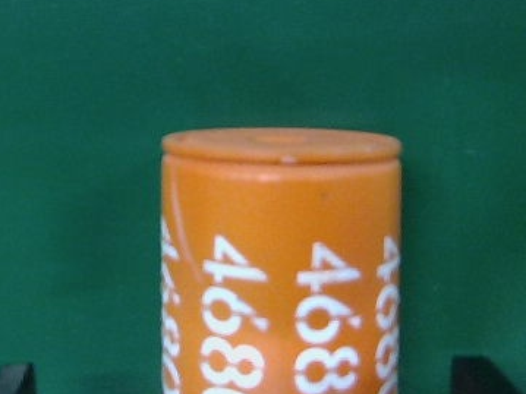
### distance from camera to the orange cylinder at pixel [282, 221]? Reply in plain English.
Roughly 0.118 meters from the viewpoint.

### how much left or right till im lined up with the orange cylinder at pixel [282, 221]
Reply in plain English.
Best guess: 0.005 meters to the right.

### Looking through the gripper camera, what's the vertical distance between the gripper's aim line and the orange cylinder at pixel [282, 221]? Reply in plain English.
Nudge it 0.046 meters up.

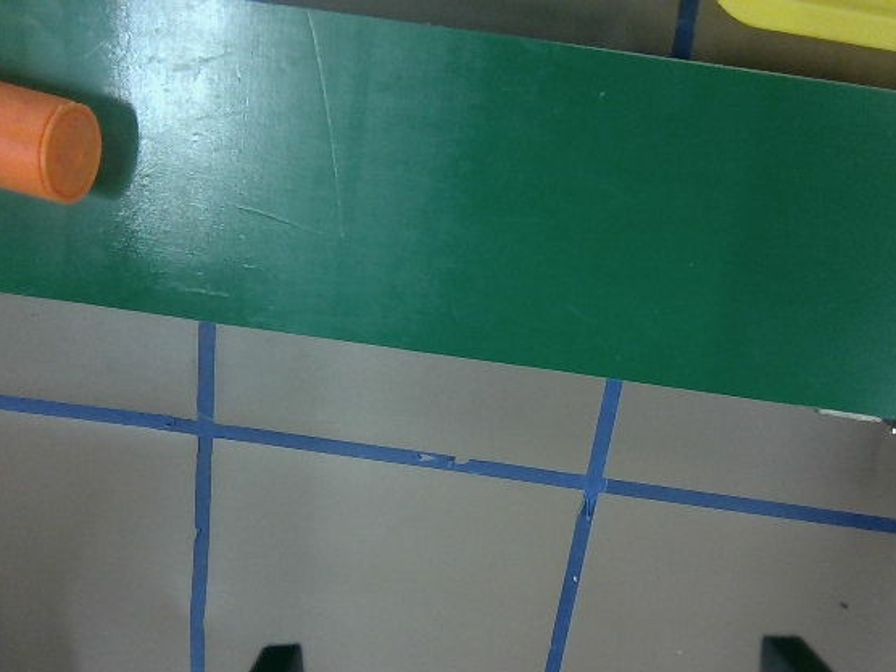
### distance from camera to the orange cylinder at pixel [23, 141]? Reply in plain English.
Roughly 0.322 meters from the viewpoint.

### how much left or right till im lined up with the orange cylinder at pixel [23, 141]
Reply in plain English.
Best guess: 0.206 meters to the left.

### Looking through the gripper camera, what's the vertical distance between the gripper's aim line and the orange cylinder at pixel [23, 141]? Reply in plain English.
Nudge it 0.145 meters up.

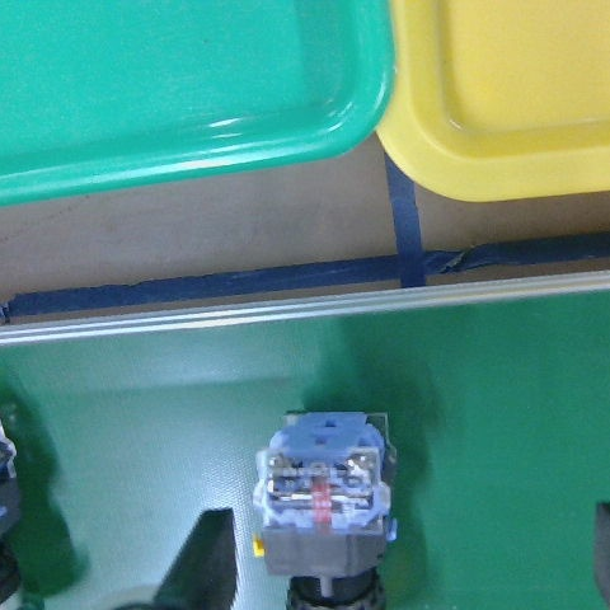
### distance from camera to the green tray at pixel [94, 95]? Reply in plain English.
Roughly 0.228 meters from the viewpoint.

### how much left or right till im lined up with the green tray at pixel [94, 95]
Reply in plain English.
Best guess: 0.117 meters to the left.

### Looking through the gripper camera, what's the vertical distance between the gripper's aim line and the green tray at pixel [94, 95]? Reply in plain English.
Nudge it 0.130 meters up.

